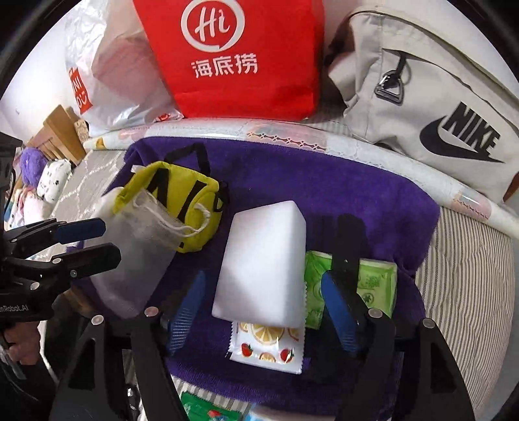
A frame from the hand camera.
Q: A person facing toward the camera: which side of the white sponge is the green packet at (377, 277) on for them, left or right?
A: left
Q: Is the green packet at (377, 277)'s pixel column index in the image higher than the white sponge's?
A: yes
